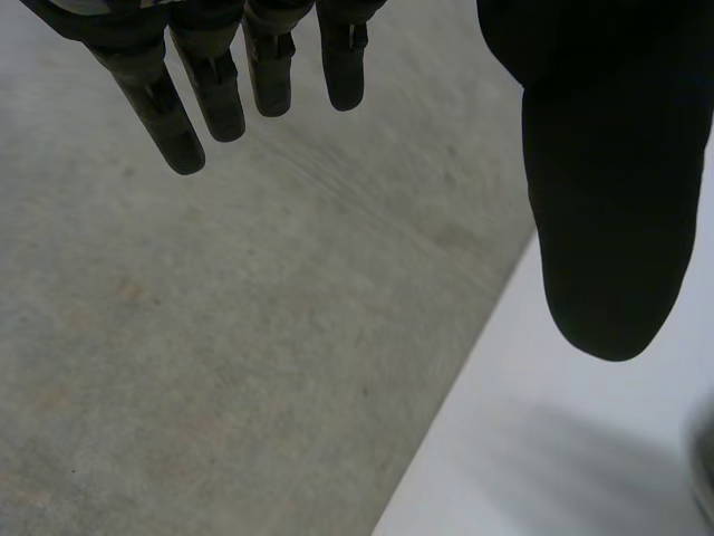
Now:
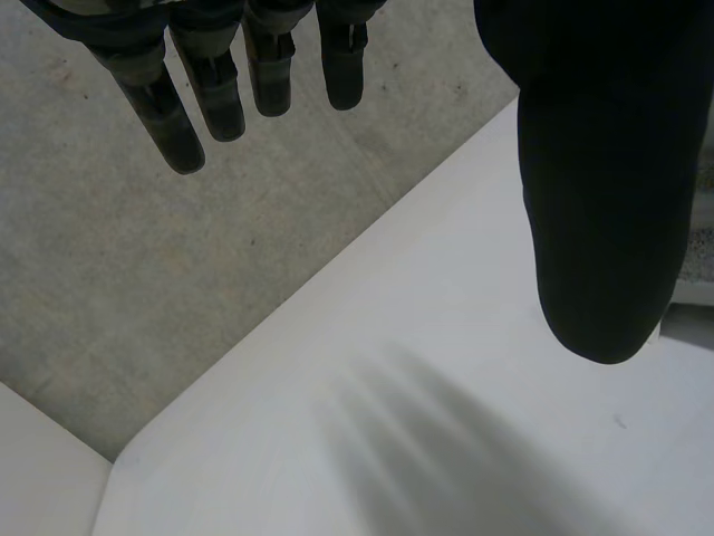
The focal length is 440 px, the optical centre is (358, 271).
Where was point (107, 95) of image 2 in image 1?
[176, 294]
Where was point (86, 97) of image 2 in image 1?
[157, 304]
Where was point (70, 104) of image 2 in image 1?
[144, 316]
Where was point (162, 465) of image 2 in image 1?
out of view
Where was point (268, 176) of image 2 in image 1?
[358, 316]
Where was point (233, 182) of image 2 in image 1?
[325, 335]
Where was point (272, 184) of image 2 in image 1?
[366, 322]
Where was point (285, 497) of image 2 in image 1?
out of view
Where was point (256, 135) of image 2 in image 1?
[332, 277]
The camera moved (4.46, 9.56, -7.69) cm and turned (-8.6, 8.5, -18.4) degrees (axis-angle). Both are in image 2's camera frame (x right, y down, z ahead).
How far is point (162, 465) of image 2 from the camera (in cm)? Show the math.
Same point in image 1: out of view, so can't triangulate
Depth by eye ≈ 49.5 cm
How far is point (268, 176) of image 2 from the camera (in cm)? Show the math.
Same point in image 1: (358, 316)
Lens distortion: small
Without the rotation = (358, 316) rotated by (8.6, -8.5, 18.4) degrees = (290, 238)
Disparity in y = 238 − 176 = 62 px
Pixels from centre = 238 − 271 = -33 px
Depth = (focal length × move down − pixels from centre × move ahead) ÷ disparity = (440 × 9.56 − (-33) × (-7.69)) ÷ 62 = (4206.4 − 253.77) ÷ 62 = 3952.63 ÷ 62 = 63.8 cm
